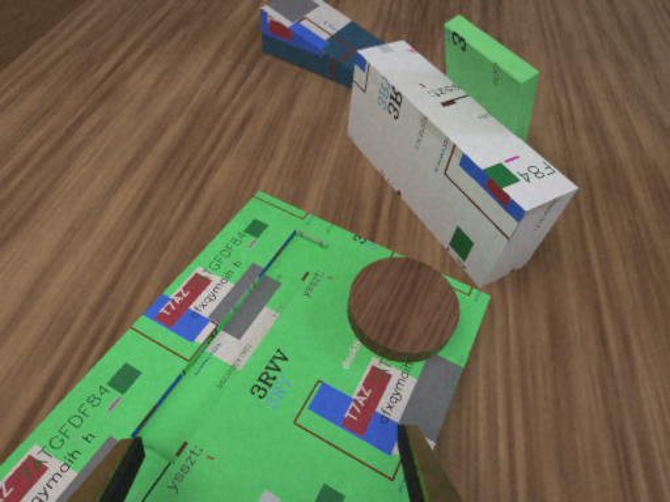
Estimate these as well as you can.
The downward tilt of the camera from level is 52 degrees.
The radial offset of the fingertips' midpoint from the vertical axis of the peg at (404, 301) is 3 inches.
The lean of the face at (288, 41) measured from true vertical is 0 degrees.
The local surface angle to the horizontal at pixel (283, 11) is 14 degrees.
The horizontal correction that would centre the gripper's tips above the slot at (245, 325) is 2 inches.
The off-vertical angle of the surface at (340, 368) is 90 degrees.
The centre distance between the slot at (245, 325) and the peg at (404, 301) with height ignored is 3 inches.
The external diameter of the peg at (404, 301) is 2 inches.
